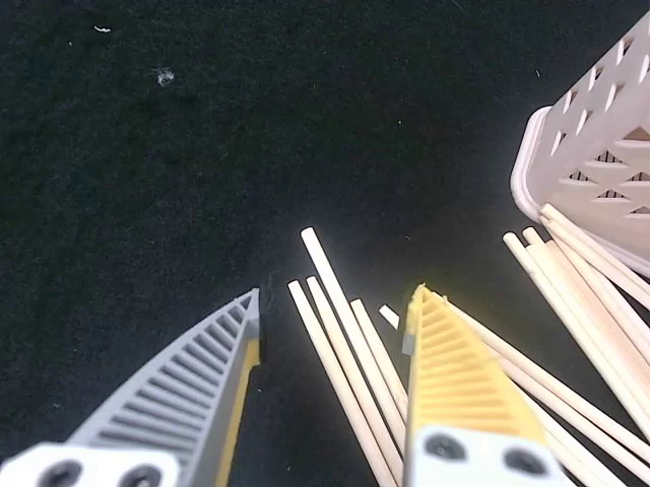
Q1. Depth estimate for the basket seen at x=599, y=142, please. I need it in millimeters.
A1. 175

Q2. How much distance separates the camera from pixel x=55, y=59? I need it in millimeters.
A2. 203

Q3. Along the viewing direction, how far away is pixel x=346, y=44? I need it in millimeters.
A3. 237

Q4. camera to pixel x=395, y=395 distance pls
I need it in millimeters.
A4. 177

